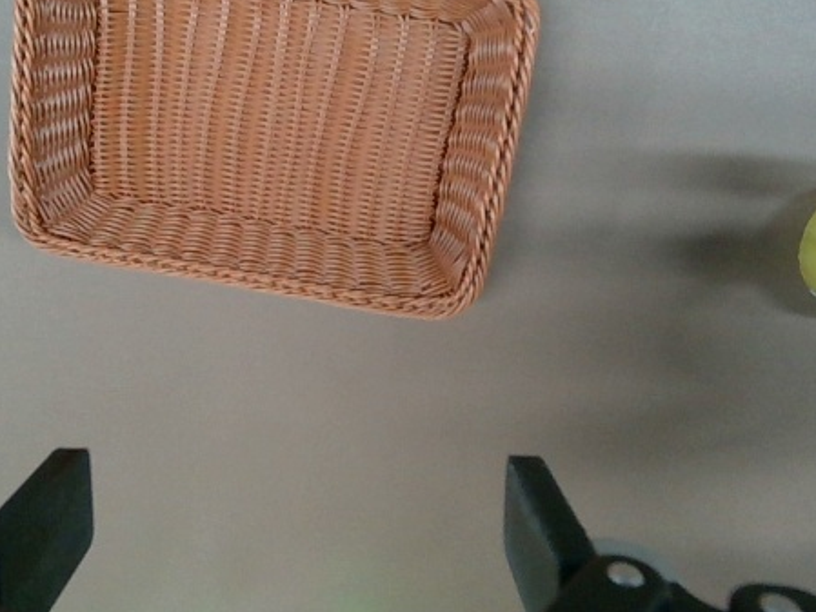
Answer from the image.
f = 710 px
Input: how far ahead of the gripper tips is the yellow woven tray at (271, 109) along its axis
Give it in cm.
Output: 38.1 cm
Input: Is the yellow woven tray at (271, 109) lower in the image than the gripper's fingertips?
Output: no
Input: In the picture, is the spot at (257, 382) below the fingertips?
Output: no
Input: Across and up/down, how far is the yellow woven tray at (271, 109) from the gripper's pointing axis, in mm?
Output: 45 mm left and 118 mm up
